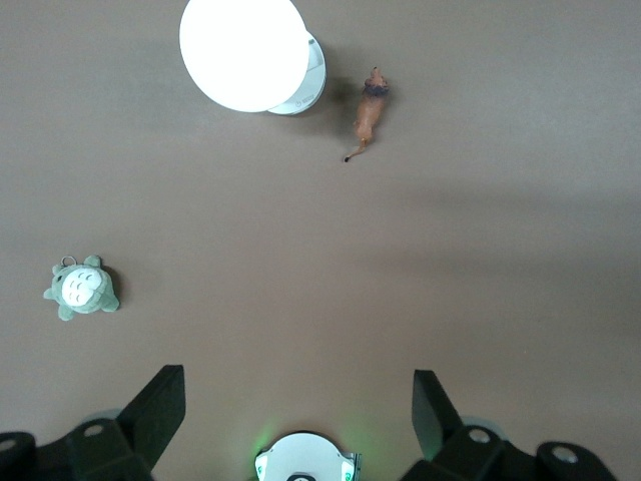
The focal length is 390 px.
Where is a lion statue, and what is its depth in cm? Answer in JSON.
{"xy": [368, 112], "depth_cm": 52.0}
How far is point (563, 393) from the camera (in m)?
0.687
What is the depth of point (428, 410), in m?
0.126
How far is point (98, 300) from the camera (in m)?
0.615
